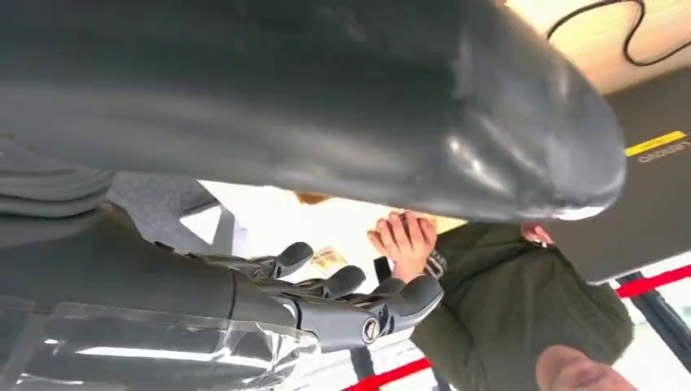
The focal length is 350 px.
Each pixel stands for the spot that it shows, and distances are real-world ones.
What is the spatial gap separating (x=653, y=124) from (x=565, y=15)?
20.6 cm

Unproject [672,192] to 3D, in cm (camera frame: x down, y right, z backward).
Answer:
(-0.6, 36.1, -38.5)

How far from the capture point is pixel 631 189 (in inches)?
15.92

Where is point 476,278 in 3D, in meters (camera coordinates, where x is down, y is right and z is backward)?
(0.203, 0.327, -0.881)

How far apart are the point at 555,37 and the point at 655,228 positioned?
23.9 cm

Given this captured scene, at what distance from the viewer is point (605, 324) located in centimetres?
76.5

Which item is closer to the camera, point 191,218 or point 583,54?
point 583,54

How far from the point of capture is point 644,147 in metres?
0.440

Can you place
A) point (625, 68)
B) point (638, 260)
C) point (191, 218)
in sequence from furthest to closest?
point (191, 218)
point (625, 68)
point (638, 260)

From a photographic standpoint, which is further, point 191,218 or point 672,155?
point 191,218

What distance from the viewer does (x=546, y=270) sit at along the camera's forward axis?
827 millimetres

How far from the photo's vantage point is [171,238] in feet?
5.747

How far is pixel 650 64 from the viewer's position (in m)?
0.495

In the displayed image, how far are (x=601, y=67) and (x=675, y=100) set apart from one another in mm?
112

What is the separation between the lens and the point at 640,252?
1.153ft

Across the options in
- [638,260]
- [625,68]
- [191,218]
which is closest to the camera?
[638,260]

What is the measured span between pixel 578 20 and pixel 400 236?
15.34 inches

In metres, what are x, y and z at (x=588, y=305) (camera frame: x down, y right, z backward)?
(0.240, 0.544, -0.781)

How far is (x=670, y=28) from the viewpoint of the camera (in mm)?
451

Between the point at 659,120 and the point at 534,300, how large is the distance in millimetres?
473

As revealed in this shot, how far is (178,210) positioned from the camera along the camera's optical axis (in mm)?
1581

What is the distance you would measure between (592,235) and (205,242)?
5.903 feet

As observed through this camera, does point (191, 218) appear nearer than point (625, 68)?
No
